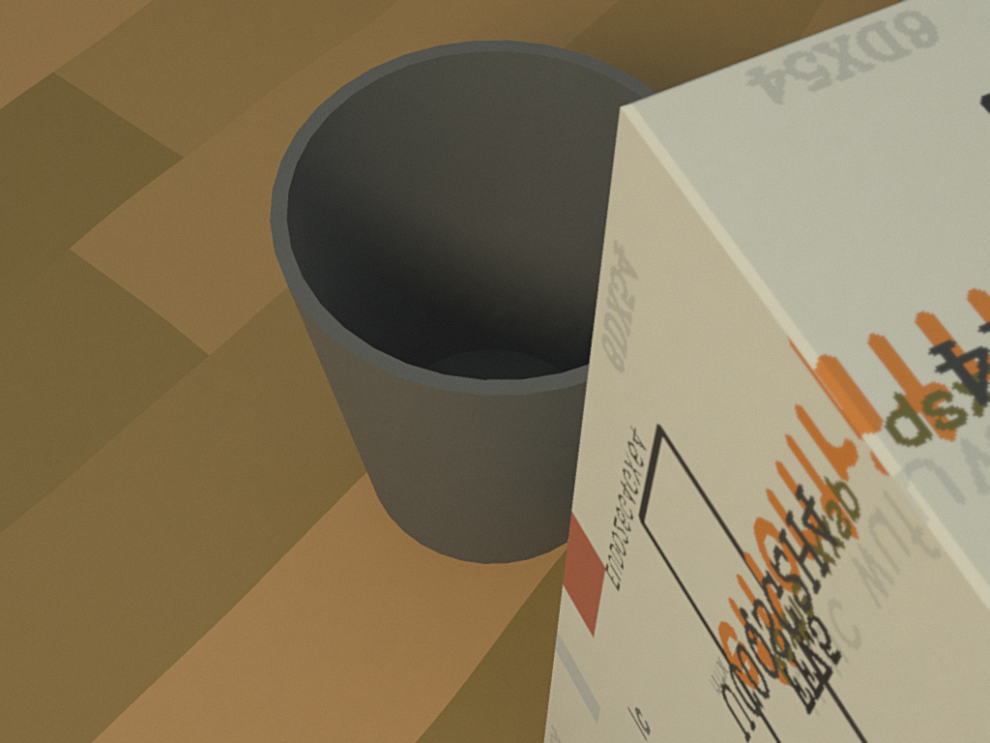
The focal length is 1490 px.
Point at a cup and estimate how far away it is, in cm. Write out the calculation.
Pixel: (458, 279)
Edge pixels: (390, 516), (483, 41)
Span in the image = √((483 - 390)² + (516 - 41)²) = 484 px
True span ≈ 10.5 cm
Depth = focal length · true span / span in the image = 1490 · 10.5 / 484 = 32.3 cm
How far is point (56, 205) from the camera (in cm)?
38.5
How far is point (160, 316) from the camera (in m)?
0.367
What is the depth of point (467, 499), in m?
0.296
